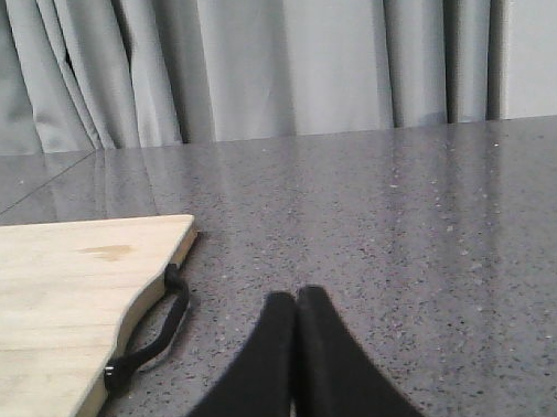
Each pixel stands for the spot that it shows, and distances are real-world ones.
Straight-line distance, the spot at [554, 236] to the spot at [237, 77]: 0.46m.
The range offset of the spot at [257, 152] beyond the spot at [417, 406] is 0.43m.
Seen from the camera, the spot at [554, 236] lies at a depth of 0.38m.
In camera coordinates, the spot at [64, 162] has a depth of 0.72m.
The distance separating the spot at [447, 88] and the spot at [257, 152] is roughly 0.28m.
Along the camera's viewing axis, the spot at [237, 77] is 0.72m out.
